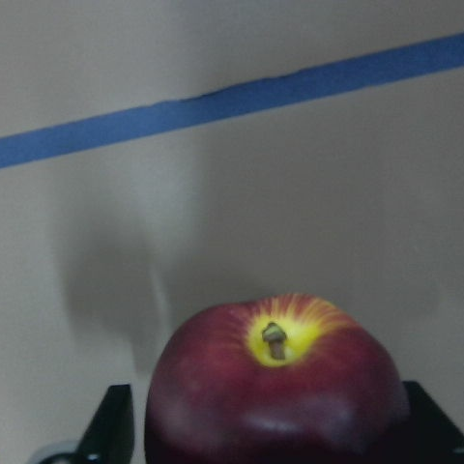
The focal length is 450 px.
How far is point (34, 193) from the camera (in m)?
0.162
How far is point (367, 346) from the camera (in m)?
0.139
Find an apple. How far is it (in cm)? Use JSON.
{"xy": [276, 392], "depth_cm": 12.4}
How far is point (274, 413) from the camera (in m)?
0.120
